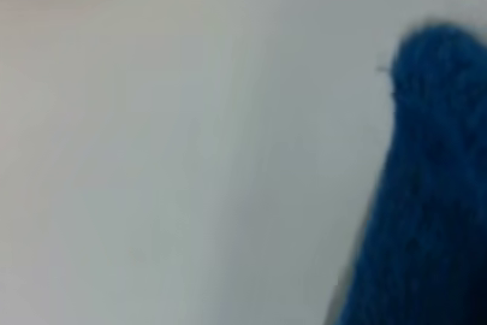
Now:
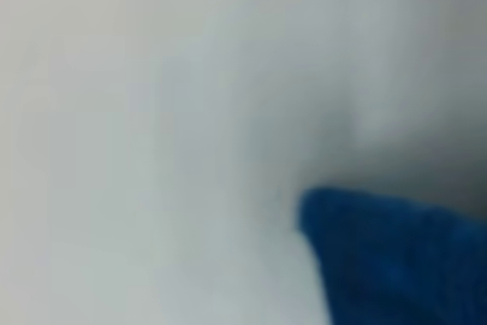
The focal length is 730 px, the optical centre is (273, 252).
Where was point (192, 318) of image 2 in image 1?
out of view
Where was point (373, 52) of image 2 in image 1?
out of view
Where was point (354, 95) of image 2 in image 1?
out of view
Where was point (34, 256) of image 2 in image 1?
out of view
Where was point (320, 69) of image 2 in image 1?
out of view
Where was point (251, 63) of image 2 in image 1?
out of view
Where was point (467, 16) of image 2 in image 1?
out of view
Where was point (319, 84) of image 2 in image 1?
out of view
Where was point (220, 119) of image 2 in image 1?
out of view
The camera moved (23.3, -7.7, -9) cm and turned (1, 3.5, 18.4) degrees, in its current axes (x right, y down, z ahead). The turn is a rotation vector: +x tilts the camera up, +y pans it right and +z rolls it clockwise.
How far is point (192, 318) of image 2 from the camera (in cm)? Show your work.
In image 1: out of view, so can't triangulate
Depth by eye: about 19.6 cm
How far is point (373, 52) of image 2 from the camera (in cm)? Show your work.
In image 1: out of view, so can't triangulate
Depth by eye: about 16.5 cm
